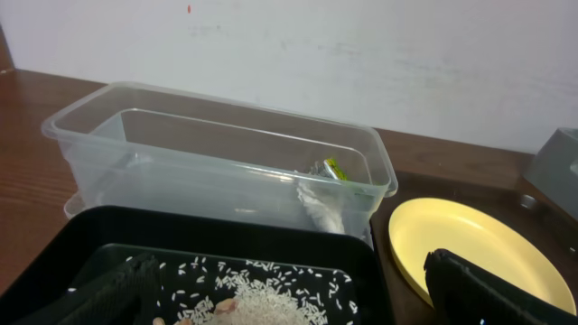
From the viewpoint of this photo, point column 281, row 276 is 28 centimetres away.
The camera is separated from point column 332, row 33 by 53 centimetres.
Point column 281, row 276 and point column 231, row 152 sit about 18 centimetres from each other.
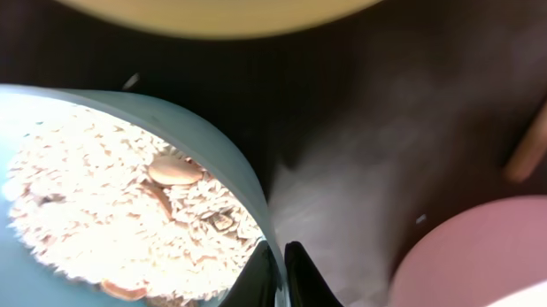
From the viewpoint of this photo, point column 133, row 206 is 12 centimetres away.
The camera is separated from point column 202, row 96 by 10 centimetres.
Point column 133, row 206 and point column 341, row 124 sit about 9 centimetres from each other.
